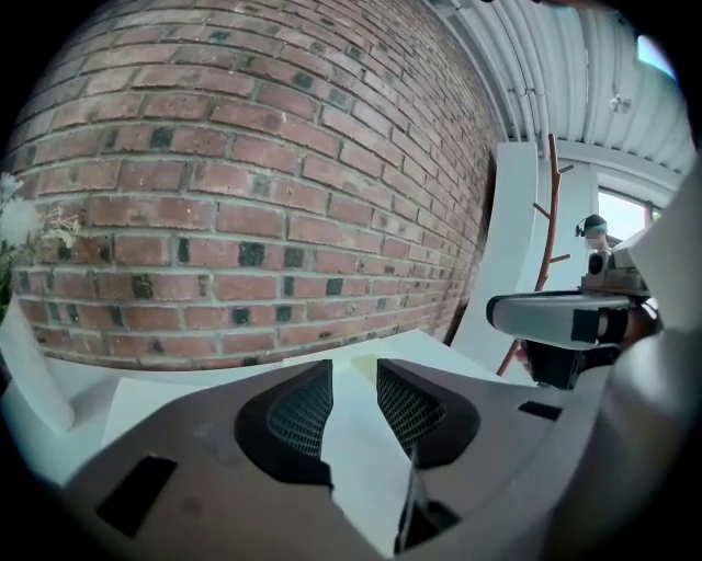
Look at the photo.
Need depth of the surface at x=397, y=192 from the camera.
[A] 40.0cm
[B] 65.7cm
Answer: A
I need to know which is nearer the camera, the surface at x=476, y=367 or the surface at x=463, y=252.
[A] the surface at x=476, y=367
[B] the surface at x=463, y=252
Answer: A
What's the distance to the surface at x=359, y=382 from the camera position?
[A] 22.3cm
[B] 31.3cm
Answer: B
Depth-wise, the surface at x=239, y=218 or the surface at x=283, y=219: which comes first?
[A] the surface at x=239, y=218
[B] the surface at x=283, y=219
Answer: A
